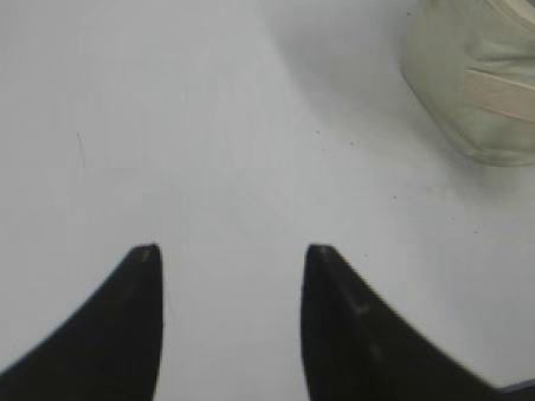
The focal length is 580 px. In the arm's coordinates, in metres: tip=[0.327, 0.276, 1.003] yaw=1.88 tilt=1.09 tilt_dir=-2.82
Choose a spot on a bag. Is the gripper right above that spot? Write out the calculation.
Bag: pixel (502, 31)
Going straight down, the gripper lands: below the picture
Error right in the picture ≈ 0.163 m
Error up in the picture ≈ 0.227 m
Picture right, in the arm's axes = (cos(yaw), sin(yaw)) = (cos(1.88), sin(1.88)) = (-0.304, 0.953)
Picture up, in the arm's axes = (-sin(yaw), cos(yaw)) = (-0.953, -0.304)
Move = error right · picture right + error up · picture up = 0.163 · (-0.304, 0.953) + 0.227 · (-0.953, -0.304) = (-0.266, 0.086) m
New position = tip + move = (0.327, 0.276) + (-0.266, 0.086) = (0.061, 0.362) m
Distance to move = √((-0.266)² + 0.086²) = 0.280 m
Lined up (within 0.02 m)? 0.280 ≥ 0.02, so no
